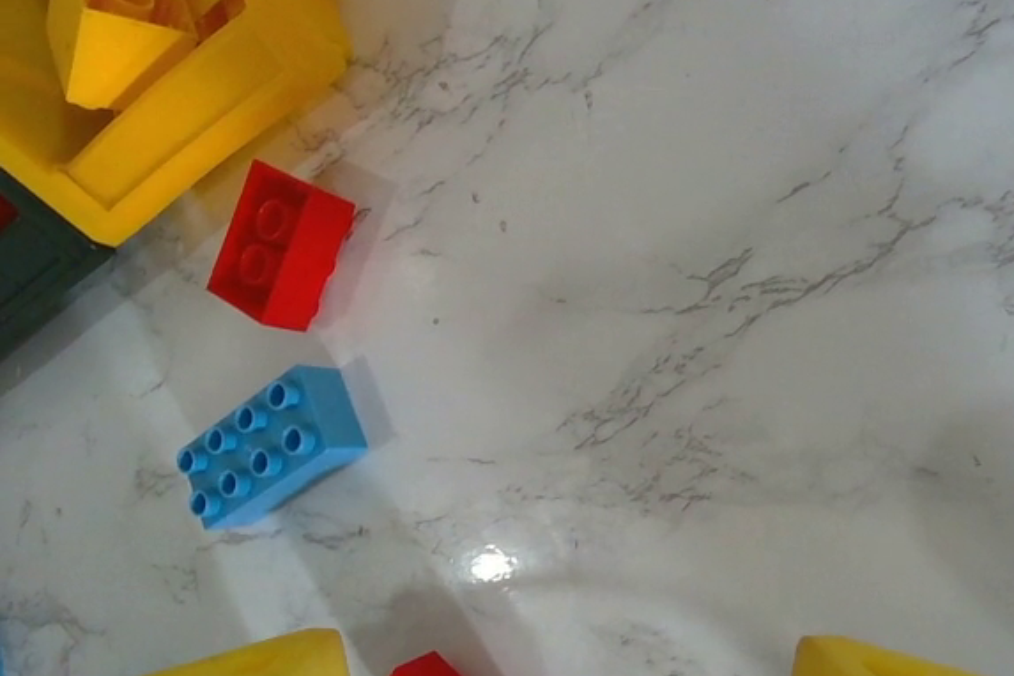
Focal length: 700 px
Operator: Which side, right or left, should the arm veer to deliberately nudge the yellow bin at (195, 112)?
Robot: left
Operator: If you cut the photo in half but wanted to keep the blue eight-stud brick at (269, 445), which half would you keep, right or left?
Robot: left
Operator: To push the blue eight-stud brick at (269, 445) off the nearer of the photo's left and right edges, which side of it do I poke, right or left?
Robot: right
